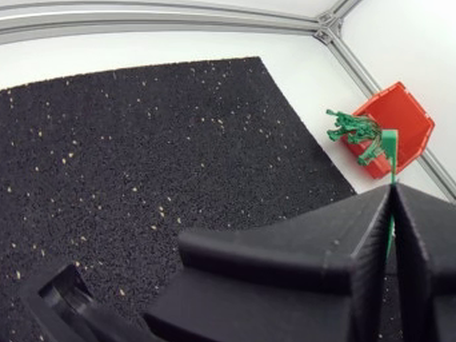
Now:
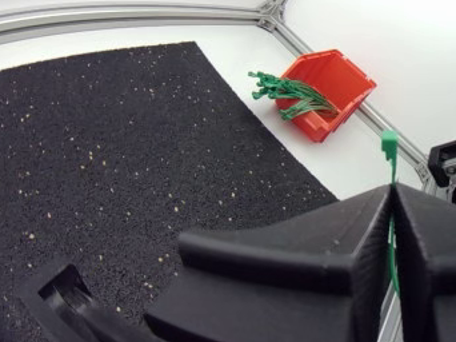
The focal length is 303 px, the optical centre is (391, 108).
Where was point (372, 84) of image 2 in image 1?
[431, 123]
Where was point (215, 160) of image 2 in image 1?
[295, 209]
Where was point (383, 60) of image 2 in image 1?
[439, 96]
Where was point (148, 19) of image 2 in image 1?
[208, 24]
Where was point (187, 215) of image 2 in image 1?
hidden
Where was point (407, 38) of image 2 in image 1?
out of view
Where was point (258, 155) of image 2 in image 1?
[331, 199]
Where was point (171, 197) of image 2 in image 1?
hidden
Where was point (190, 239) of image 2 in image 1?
on the gripper
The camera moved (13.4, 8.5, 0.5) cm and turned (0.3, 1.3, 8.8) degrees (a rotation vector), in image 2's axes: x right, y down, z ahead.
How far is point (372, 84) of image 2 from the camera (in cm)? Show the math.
Match in image 1: (431, 123)
Lens distortion: small
Without the rotation = (431, 123) rotated by (-0.3, -1.3, -8.8) degrees = (426, 119)
Shift in x = 426 - 372 = 54 px
Pixels from centre = 426 - 391 = 35 px
Depth = (focal length · move right - pixels from centre · move ahead) / shift = (303 · 13.4 - 35 · 0.5) / 54 = (4060.2 - 17.5) / 54 = 4042.7 / 54 = 74.9 cm
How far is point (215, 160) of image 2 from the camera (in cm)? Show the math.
Match in image 1: (295, 209)
Lens distortion: too large to triangulate
Depth ≈ 37.7 cm
